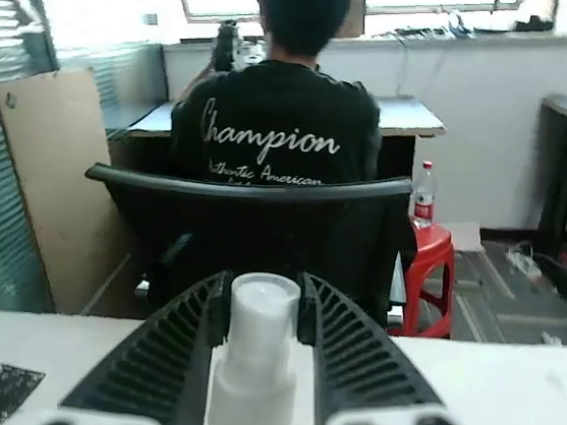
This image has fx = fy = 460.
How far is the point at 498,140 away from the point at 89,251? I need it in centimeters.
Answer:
179 cm
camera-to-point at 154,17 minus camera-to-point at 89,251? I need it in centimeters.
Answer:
66 cm
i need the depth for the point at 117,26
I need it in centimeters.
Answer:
168 cm
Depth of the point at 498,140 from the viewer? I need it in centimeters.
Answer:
214 cm
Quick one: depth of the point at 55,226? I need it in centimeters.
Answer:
122 cm
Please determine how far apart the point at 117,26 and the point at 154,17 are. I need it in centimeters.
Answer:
40 cm
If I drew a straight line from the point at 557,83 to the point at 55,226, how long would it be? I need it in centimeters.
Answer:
204 cm
